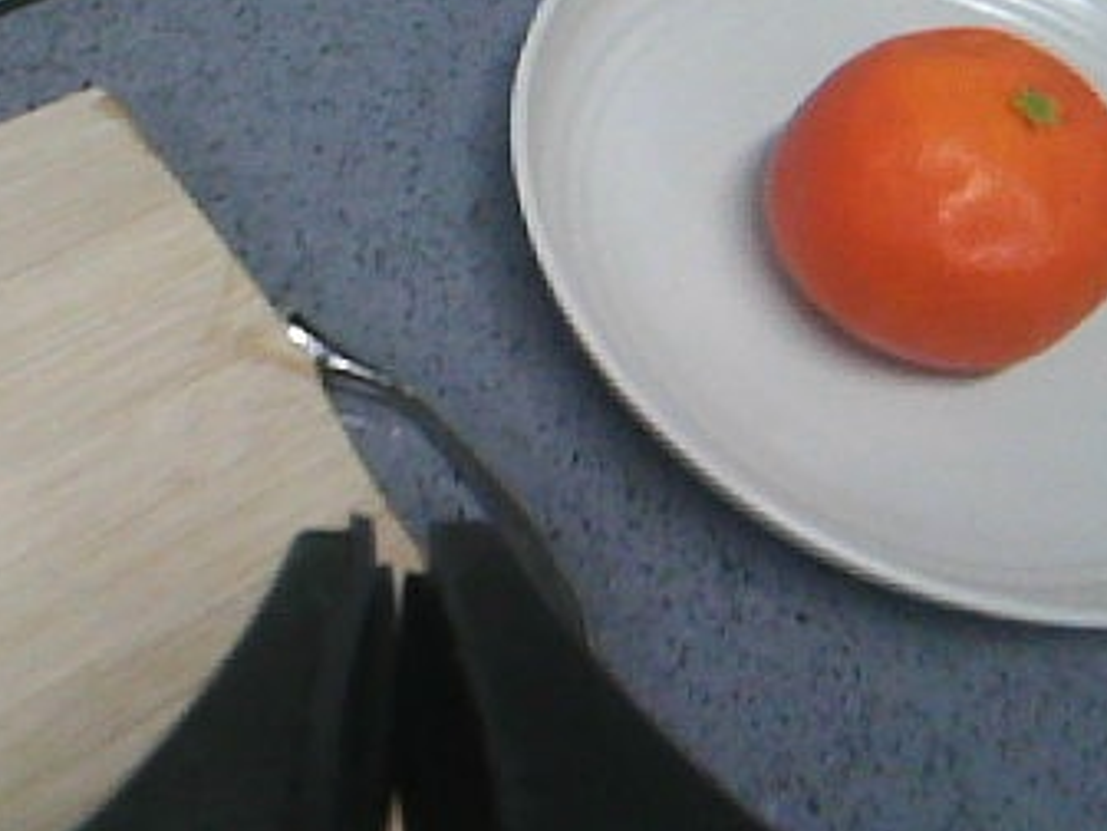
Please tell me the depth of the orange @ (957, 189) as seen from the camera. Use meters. approx. 0.31 m
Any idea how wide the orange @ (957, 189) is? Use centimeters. approx. 7 cm
